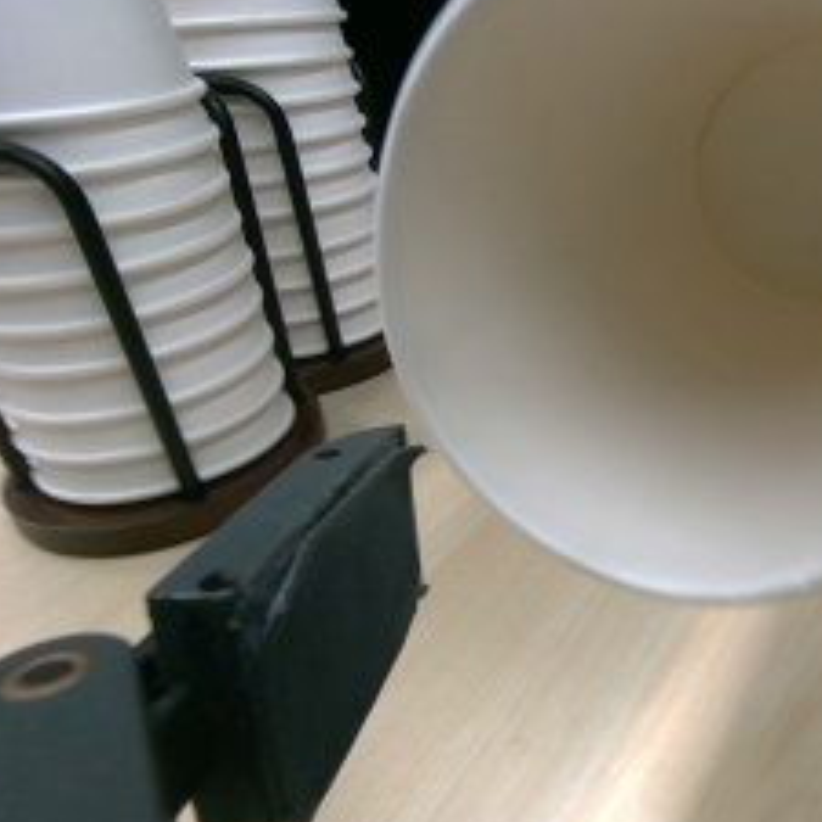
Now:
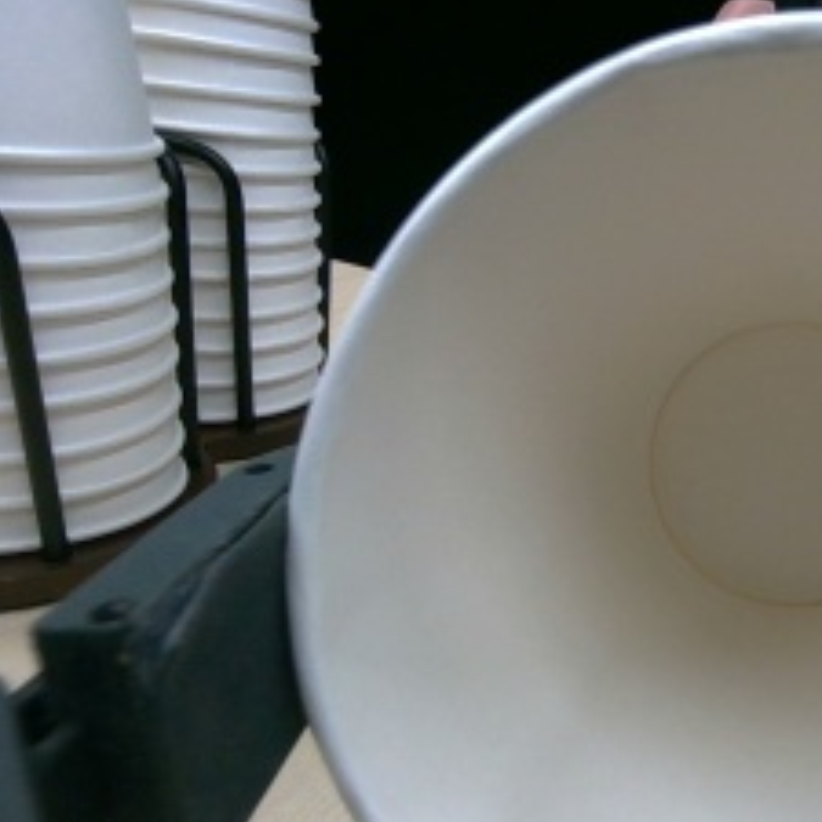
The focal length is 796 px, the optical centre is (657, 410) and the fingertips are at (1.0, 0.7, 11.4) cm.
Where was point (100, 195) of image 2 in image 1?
[157, 144]
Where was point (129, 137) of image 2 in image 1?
[170, 80]
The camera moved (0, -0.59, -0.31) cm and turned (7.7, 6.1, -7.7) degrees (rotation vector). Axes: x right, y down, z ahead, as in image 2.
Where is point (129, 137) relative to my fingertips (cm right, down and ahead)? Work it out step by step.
In image 1: (170, 80)
Lens distortion: small
Without the rotation = (170, 80) rotated by (-7.7, -6.1, 7.7) degrees = (119, 113)
Disparity in y = 113 - 137 = -24 px
Pixels from centre = 113 - 410 = -297 px
Depth = (focal length * move down - pixels from centre * move ahead) / disparity = (796 * (-0.59) - (-297) * (-0.31)) / (-24) = (-469.64 - 92.07) / (-24) = -561.71 / (-24) = 23.4 cm
Right of the camera: about -15.7 cm
Down from the camera: about -8.1 cm
Offset = (right, down, depth) - fingertips = (-15.7, -8.1, 23.4) - (1.0, 0.7, 11.4) = (-16.7, -8.8, 12.0) cm
Between the fingers? no
